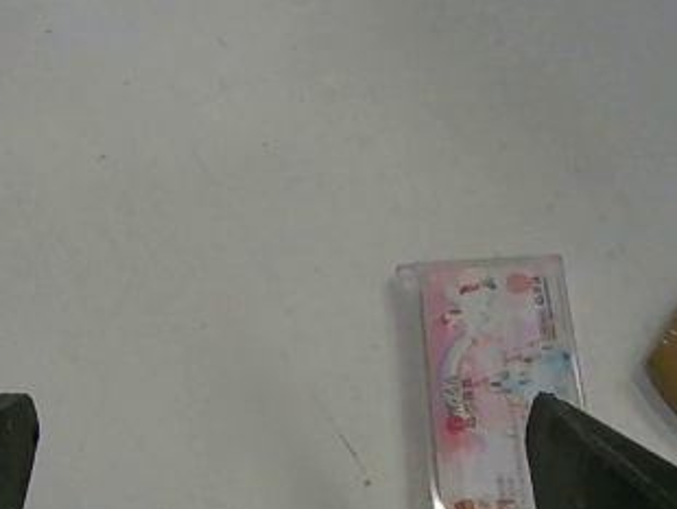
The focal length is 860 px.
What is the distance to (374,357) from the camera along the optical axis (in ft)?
1.068

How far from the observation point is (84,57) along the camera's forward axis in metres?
0.407

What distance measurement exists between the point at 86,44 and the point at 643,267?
10.64 inches

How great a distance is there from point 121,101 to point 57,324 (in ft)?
0.364

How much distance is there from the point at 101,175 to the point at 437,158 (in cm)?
14.5

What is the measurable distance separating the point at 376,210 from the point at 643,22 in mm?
152

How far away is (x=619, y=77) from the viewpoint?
1.247 ft

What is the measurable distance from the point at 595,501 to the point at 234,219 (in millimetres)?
260

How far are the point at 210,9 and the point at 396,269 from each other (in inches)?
6.50

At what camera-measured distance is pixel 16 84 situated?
15.82 inches

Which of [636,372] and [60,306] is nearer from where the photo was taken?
[636,372]

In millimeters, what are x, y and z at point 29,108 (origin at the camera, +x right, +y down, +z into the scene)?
(-142, -67, 395)

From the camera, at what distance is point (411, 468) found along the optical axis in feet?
0.999

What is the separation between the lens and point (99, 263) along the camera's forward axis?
1.160 feet

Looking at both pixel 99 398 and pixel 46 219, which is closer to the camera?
pixel 99 398

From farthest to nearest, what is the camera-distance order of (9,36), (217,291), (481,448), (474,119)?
(9,36), (474,119), (217,291), (481,448)

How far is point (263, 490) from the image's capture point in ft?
0.996

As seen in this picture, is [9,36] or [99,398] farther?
[9,36]

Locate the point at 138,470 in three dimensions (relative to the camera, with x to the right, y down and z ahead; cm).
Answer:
(-7.4, 8.0, 31.0)

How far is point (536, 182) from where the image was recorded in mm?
358

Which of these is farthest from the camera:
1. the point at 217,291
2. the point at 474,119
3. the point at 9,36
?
the point at 9,36

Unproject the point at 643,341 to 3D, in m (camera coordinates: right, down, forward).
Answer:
(0.114, 0.033, 0.322)

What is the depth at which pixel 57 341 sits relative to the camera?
0.338 meters
